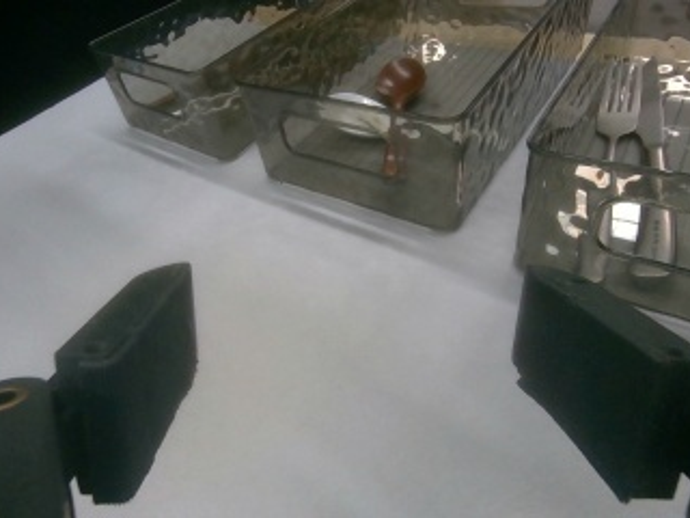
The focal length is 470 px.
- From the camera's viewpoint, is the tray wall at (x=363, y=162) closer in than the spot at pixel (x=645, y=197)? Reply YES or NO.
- NO
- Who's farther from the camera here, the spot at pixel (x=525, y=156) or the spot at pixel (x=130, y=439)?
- The spot at pixel (x=525, y=156), I'd say.
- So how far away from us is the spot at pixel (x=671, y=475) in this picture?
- That's 0.07 m.
